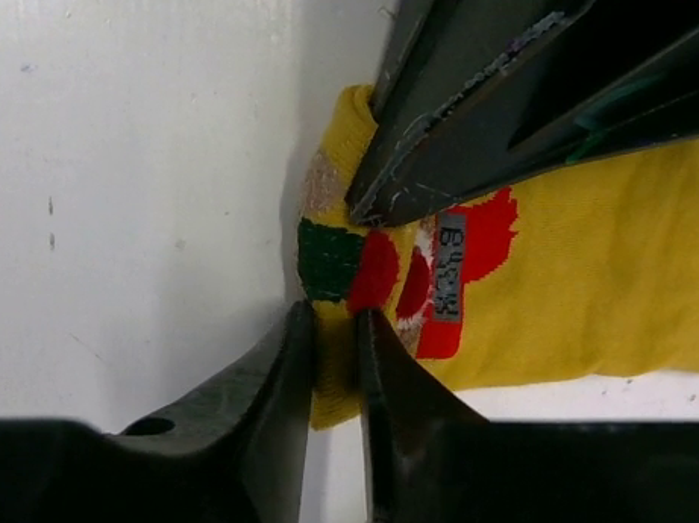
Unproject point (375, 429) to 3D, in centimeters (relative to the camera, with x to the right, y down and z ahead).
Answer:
(0.3, 2.2, 7.9)

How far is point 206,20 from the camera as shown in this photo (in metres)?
0.128

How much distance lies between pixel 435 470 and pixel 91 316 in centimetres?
12.6

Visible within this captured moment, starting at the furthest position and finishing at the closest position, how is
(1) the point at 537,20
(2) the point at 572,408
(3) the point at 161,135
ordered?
(2) the point at 572,408 → (3) the point at 161,135 → (1) the point at 537,20

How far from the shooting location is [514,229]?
15.4 centimetres

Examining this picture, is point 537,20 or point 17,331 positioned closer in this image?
point 537,20

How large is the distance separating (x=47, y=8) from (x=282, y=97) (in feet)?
0.168

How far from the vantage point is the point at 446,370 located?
0.165 m

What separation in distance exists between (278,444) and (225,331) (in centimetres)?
6.8

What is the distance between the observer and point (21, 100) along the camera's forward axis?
0.123 meters

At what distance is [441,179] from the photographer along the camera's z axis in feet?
0.397

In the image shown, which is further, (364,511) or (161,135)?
(364,511)

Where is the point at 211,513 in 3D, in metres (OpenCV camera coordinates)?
(-0.012, 0.022, 0.053)

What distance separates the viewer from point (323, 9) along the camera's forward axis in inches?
5.30

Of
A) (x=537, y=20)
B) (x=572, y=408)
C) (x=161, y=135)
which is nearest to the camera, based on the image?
(x=537, y=20)

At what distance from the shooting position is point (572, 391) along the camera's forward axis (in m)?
0.192

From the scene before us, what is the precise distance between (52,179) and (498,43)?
0.099 metres

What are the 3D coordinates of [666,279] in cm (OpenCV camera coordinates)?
(9.3, 0.5, 17.3)

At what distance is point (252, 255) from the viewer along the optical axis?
0.148m

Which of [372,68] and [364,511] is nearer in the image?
[372,68]

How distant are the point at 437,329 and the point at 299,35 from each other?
0.081 m

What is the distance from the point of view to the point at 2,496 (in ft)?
0.107

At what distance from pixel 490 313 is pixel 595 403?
2.55 inches
